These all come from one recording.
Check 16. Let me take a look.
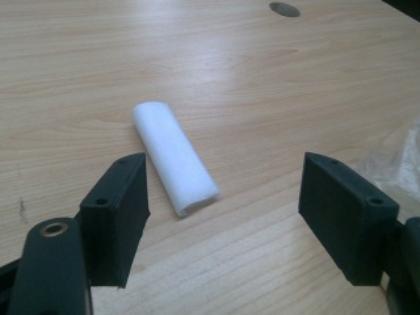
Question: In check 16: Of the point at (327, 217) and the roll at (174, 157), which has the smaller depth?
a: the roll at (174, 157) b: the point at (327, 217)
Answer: b

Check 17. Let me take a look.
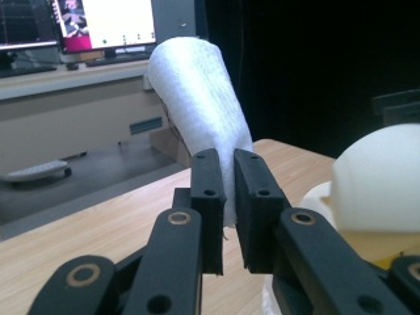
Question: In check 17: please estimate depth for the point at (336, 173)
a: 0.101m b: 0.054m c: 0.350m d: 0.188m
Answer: d

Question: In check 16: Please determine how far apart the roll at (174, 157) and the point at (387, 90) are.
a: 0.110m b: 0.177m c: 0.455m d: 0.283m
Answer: d

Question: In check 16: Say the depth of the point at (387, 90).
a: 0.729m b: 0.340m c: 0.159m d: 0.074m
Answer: b

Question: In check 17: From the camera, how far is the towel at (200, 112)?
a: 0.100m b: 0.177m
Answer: a

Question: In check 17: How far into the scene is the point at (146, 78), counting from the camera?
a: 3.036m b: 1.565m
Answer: b

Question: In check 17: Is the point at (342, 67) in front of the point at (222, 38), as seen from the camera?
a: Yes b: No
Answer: a

